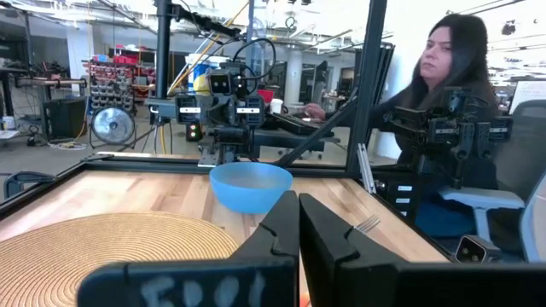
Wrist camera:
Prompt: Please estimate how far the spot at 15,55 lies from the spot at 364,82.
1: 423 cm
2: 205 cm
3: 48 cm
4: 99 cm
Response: 1

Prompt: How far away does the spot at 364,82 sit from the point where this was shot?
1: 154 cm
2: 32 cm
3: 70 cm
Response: 3

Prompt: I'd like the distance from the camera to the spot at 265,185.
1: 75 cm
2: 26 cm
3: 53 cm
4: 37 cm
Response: 3

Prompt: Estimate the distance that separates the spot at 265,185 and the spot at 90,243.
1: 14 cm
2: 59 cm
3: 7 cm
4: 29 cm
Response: 4

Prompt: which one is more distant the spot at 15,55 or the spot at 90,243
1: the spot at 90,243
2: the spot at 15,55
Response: 2

